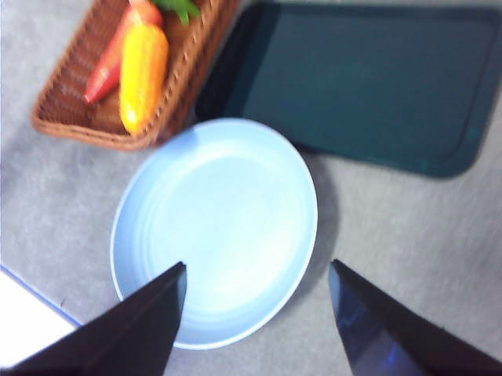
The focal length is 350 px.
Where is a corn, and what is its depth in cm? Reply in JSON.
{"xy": [145, 50], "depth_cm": 37.5}
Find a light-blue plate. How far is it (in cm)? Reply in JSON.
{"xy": [222, 203], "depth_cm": 33.1}
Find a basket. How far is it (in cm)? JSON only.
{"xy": [61, 113], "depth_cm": 40.0}
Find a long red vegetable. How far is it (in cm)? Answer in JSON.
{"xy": [142, 12], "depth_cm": 41.3}
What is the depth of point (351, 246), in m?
0.272
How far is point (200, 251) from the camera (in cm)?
32.1
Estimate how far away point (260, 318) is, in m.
0.269
